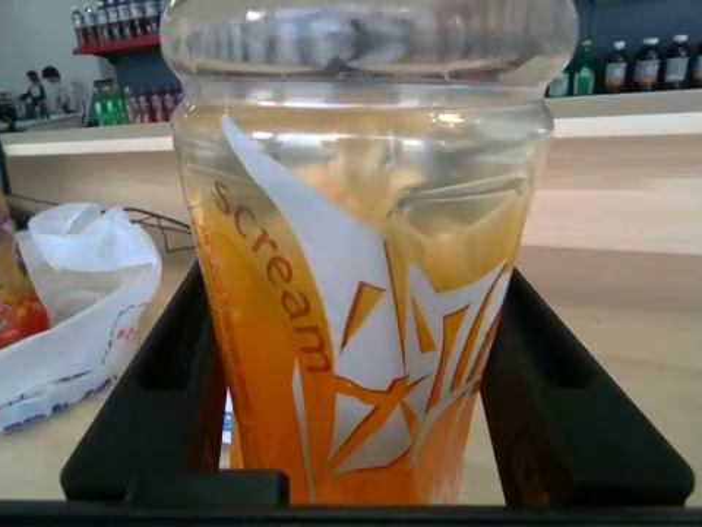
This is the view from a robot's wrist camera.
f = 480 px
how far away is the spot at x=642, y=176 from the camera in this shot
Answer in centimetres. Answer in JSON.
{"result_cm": 53.8}
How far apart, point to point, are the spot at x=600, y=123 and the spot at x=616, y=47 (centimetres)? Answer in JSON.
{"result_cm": 153.7}
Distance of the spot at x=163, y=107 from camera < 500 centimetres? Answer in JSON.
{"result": true}
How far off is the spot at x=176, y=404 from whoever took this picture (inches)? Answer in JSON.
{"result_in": 2.9}
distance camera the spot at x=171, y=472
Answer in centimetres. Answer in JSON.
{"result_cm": 6.1}
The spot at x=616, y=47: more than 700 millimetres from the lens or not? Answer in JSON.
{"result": true}
